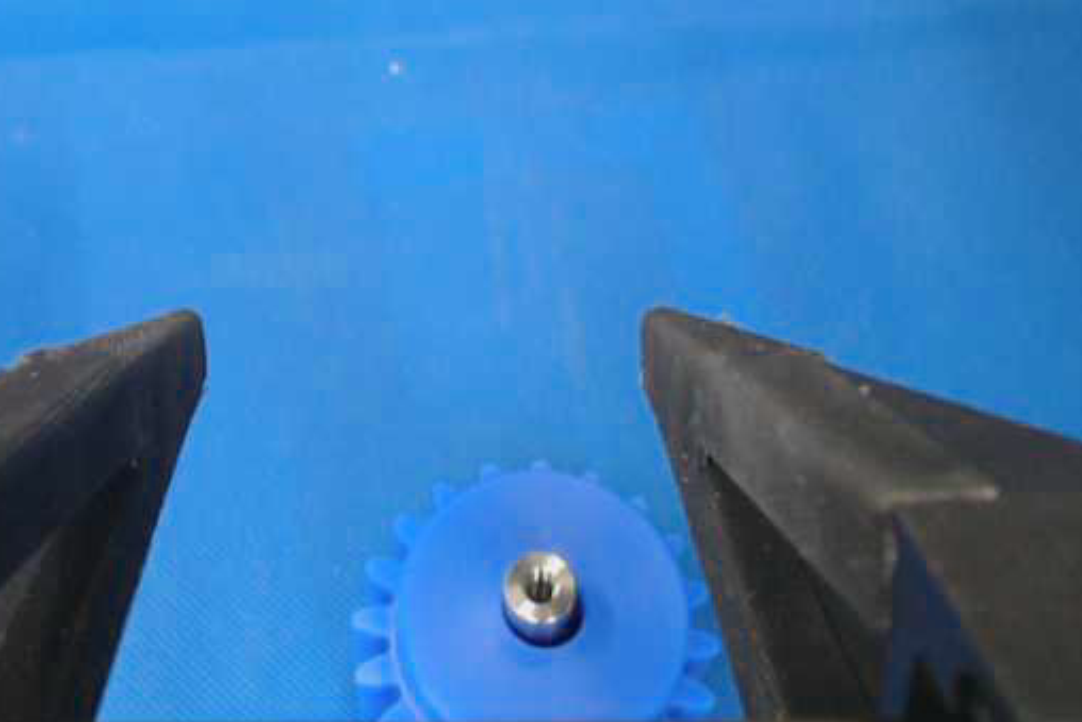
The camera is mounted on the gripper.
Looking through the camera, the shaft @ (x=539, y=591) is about 22 cm away.
